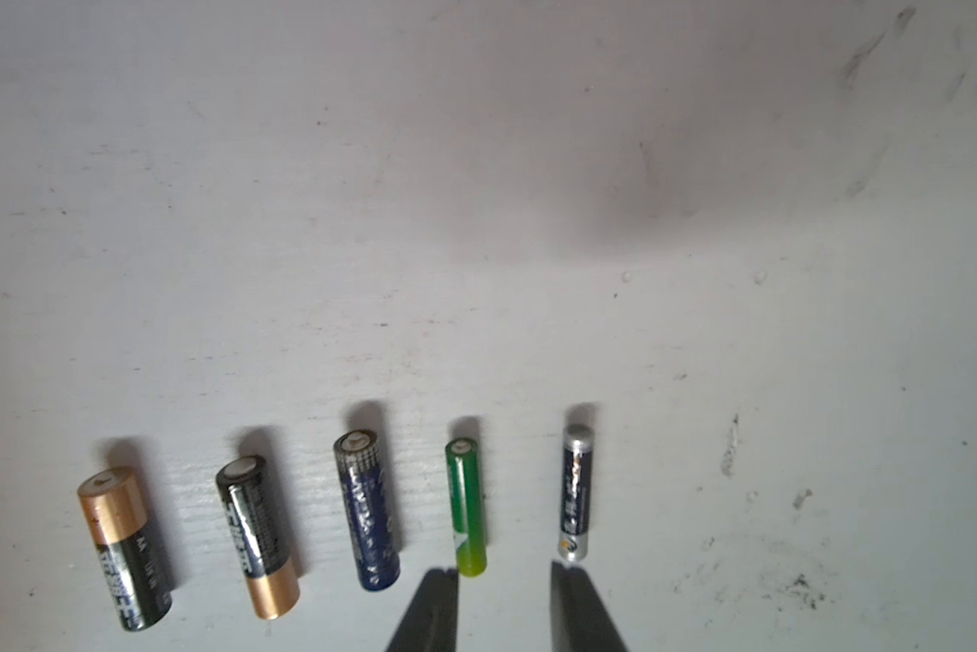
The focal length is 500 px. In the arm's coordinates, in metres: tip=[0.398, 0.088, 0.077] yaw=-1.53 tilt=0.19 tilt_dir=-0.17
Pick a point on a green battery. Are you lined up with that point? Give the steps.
Green battery: pixel (467, 514)
Where the gripper would land: (491, 420)
Offset right in the image ≈ -0.007 m
Offset up in the image ≈ -0.027 m
Image right, in the arm's axes = (cos(yaw), sin(yaw)) = (cos(-1.53), sin(-1.53)) = (0.041, -0.999)
Image up, in the arm's axes = (-sin(yaw), cos(yaw)) = (0.999, 0.041)
Move = offset right × image right + offset up × image up = -0.007 × (0.041, -0.999) + (-0.027) × (0.999, 0.041) = (-0.027, 0.006) m
Target = tip + move = (0.398, 0.088) + (-0.027, 0.006) = (0.371, 0.094) m
Distance to move = √((-0.027)² + 0.006²) = 0.028 m
Lined up (within 0.02 m)? 0.028 ≥ 0.02, so no
